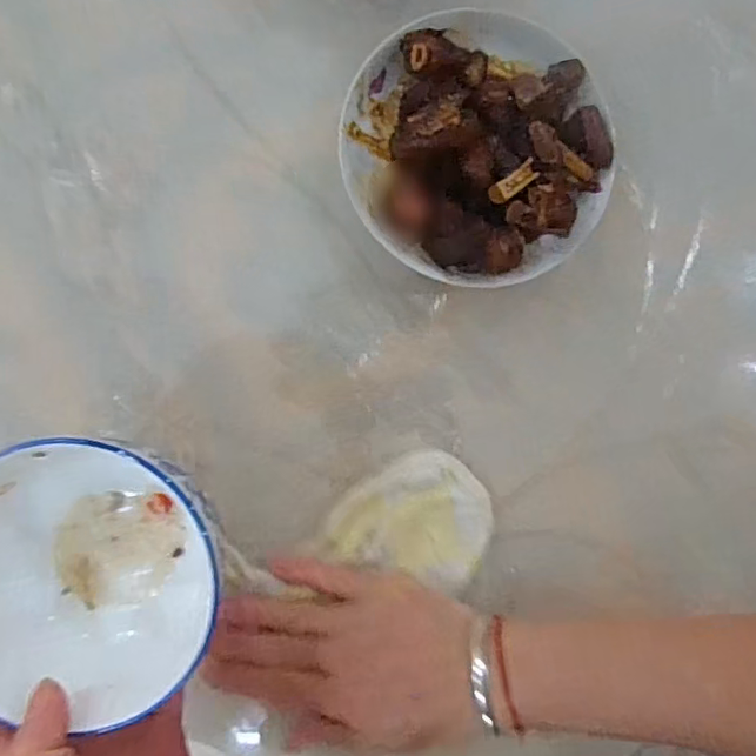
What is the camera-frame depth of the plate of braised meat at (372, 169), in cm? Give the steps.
Edges: (339, 165), (618, 165)
Real size across the line of sight: about 16.9 cm
Apparent size = 618 - 339 = 279 px
Focal length: about 660 px
Distance from the camera = focal length * real size / apparent size = 660 * 16.9 / 279 = 40.0 cm
